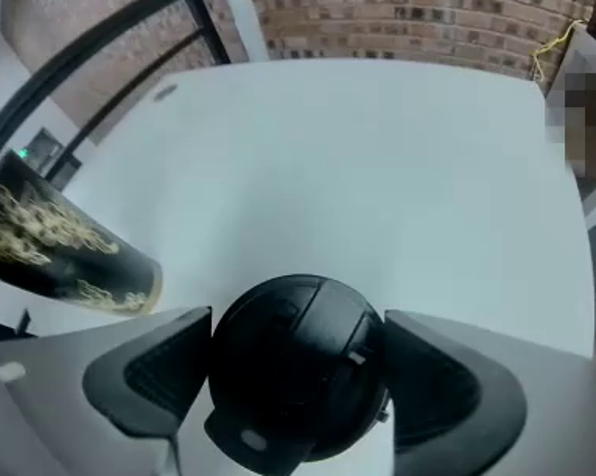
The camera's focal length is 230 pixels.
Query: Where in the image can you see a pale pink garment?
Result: I don't see the pale pink garment anywhere in the frame.
